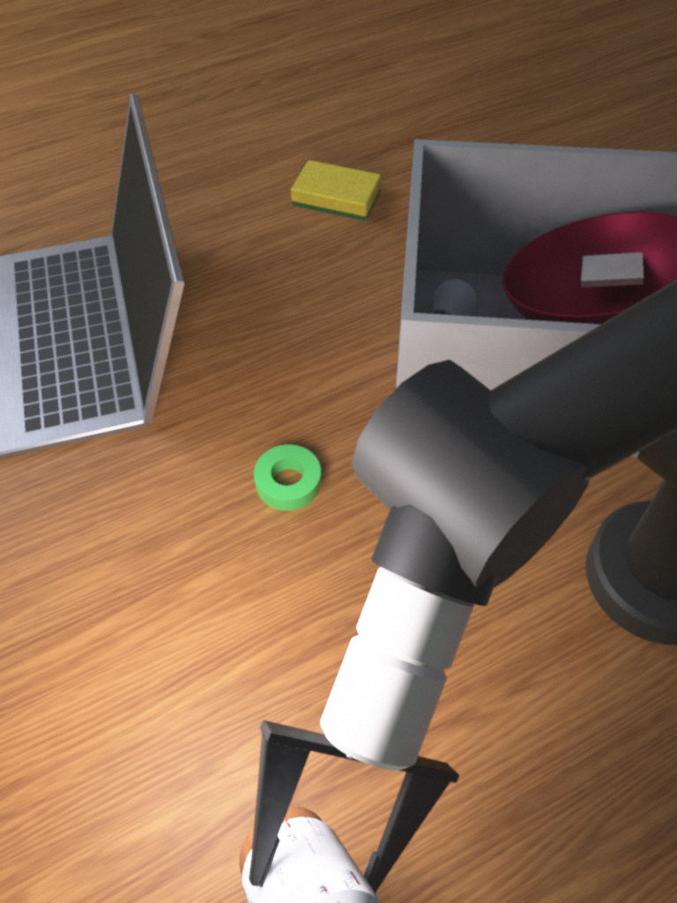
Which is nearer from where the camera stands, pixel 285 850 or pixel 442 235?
pixel 285 850

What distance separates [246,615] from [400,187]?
0.62 metres

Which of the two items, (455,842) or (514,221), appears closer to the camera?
(455,842)

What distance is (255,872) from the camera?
45.5cm

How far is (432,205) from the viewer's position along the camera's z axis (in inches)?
34.10

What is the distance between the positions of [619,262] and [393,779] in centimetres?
55.5

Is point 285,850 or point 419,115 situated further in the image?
point 419,115

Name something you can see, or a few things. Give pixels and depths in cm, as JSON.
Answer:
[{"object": "bowl", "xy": [561, 267], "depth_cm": 85.7}, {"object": "sponge", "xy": [336, 190], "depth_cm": 99.7}]

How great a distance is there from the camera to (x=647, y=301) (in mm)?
445

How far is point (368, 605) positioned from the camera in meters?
0.47

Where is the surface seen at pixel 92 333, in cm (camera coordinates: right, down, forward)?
(-27.2, -13.1, 87.4)

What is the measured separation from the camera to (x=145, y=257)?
77.9cm

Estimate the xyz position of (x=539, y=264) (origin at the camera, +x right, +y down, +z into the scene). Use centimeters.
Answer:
(21.7, -20.3, 85.1)

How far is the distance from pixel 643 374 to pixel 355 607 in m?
0.36

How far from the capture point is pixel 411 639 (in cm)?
44.8

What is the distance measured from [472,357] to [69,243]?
55.0 cm

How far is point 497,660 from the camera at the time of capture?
66.7 centimetres

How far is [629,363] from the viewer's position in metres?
0.43
